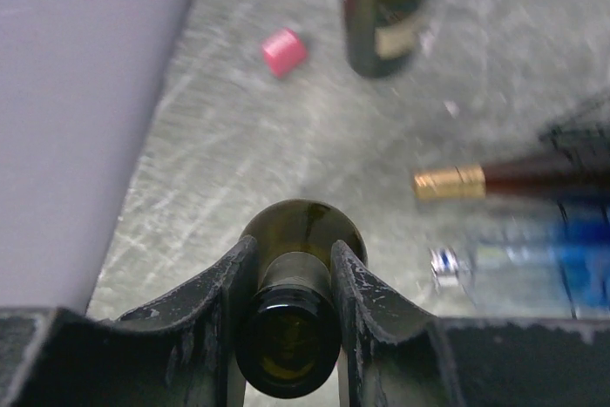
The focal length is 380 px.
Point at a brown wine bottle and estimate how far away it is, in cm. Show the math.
Position in the image: (537, 175)
Edges: (522, 157), (528, 196)
Apparent size = √((528 - 522)² + (196 - 157)²) = 39 px
Real size ≈ 3.6 cm
Distance from the camera = focal length × real size / apparent size = 380 × 3.6 / 39 = 35.1 cm
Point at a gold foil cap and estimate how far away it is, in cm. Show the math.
Position in the image: (457, 182)
Edges: (413, 185), (484, 181)
Apparent size = √((484 - 413)² + (185 - 181)²) = 71 px
Real size ≈ 6.3 cm
Distance from the camera = focal length × real size / apparent size = 380 × 6.3 / 71 = 33.7 cm
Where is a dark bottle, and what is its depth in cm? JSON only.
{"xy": [288, 337], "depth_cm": 10.7}
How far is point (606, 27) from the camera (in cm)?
38.2
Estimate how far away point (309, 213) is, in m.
0.197
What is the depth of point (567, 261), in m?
0.341
